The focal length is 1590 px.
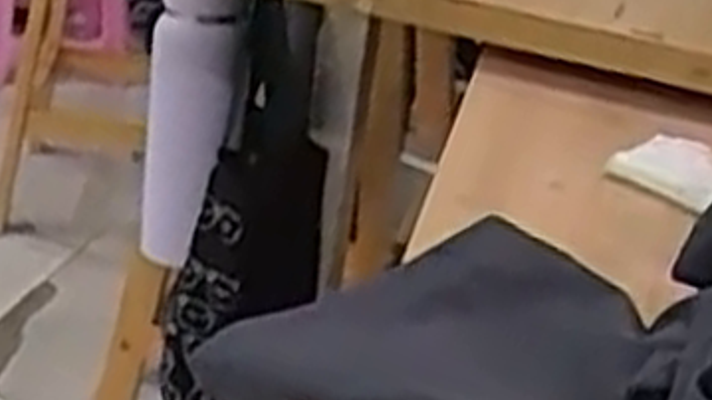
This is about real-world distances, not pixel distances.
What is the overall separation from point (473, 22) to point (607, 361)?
1.297 ft

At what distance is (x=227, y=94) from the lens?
52.43 inches

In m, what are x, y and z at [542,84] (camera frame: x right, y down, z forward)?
(0.120, -0.075, 1.023)

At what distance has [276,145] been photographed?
1350mm

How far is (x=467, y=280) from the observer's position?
751 millimetres

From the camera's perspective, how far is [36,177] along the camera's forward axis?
2.541 metres

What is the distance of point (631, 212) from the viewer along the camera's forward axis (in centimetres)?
90.2

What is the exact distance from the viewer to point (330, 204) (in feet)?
4.605

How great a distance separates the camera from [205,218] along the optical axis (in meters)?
1.303

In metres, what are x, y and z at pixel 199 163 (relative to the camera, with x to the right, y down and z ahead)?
(-0.135, -0.032, 1.362)

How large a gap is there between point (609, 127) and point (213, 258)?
419 mm

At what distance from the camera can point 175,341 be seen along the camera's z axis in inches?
53.43

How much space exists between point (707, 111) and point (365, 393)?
409mm

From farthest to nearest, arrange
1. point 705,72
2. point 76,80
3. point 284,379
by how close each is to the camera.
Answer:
point 76,80, point 705,72, point 284,379

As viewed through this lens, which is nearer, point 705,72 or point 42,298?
point 705,72

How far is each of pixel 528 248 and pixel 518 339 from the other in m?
0.070

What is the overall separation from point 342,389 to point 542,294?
4.80 inches

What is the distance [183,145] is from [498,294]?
0.651 meters

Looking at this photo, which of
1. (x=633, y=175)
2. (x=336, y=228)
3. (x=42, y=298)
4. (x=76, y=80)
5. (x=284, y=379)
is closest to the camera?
(x=284, y=379)

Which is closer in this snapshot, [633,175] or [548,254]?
[548,254]

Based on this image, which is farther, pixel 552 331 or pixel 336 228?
pixel 336 228

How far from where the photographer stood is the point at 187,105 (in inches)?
52.65

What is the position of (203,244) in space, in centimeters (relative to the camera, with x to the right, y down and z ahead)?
(-12.5, 3.6, 129.9)
